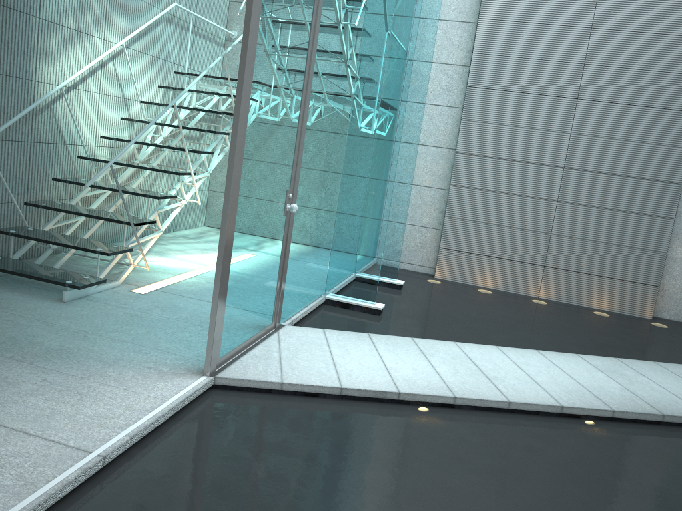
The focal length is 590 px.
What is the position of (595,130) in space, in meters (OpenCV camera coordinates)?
(2.29, -0.94, 5.30)

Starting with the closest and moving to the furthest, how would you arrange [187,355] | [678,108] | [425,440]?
[425,440] → [187,355] → [678,108]

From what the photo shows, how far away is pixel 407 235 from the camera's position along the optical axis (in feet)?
19.8

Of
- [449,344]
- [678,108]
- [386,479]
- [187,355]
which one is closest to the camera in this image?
[386,479]

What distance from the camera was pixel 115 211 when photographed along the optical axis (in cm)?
498

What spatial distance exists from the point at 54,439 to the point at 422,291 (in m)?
3.62

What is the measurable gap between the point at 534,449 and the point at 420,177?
148 inches

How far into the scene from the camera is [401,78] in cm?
401

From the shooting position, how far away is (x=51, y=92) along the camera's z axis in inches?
154

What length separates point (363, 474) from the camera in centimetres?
208

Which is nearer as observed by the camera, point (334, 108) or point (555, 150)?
point (334, 108)

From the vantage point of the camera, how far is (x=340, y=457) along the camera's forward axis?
7.15 ft

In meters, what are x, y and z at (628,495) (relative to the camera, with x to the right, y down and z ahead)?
(1.07, 0.97, 2.21)

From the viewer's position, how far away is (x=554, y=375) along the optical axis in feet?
10.7

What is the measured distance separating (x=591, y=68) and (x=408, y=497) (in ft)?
14.8

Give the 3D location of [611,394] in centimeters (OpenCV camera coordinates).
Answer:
(141, 83, 308)

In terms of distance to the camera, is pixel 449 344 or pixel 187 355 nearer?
pixel 187 355

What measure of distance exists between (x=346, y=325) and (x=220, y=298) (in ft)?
4.76

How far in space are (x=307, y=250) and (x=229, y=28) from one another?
141 inches

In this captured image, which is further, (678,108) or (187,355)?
(678,108)

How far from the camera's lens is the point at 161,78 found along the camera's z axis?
17.3 feet

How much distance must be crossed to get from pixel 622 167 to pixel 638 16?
1299 mm

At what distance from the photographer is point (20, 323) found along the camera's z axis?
289cm
